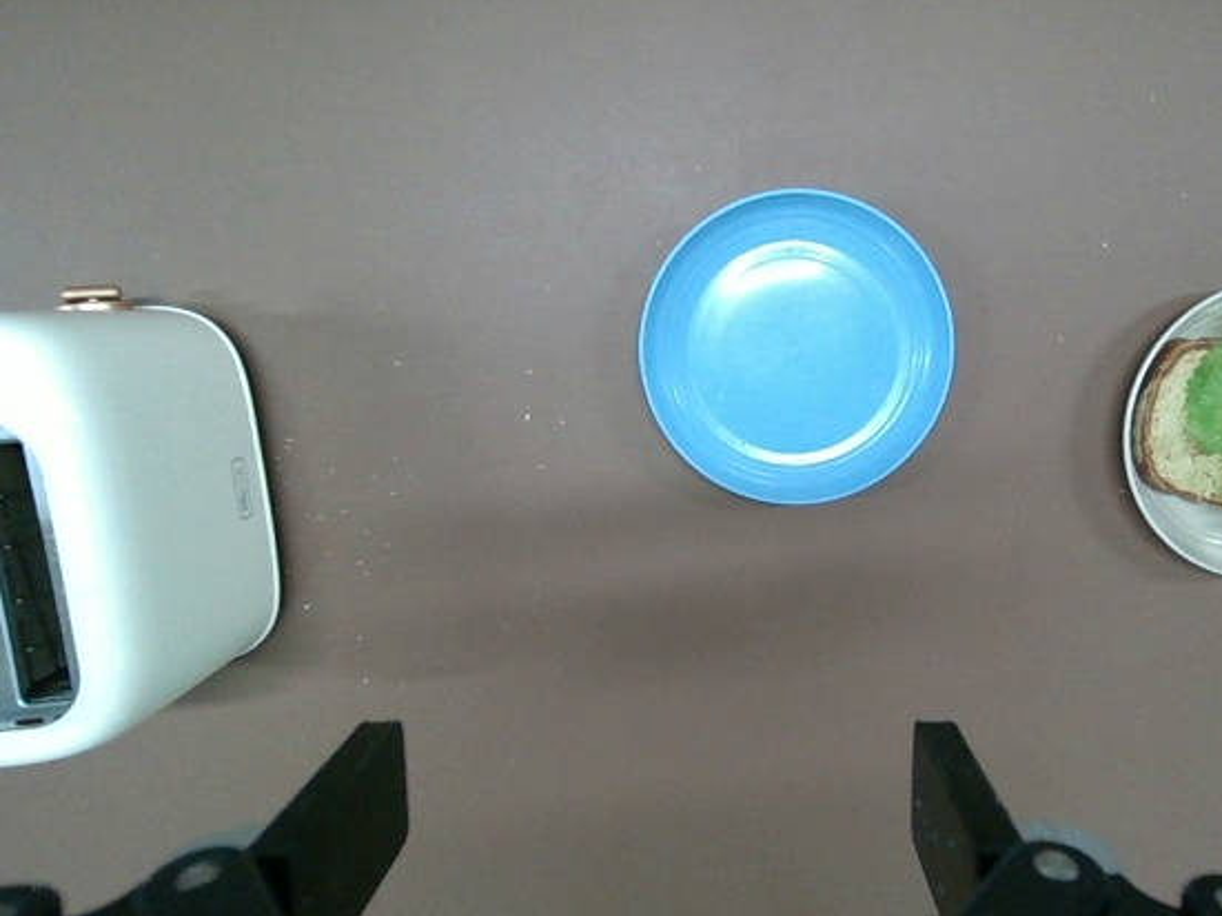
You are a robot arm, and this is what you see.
> Which vertical edge of the picture, right or left, is nearest to the toaster?
[a] left
[b] right
[a] left
> Is the toaster lost if only the left half of the frame is kept?
[a] yes
[b] no
[b] no
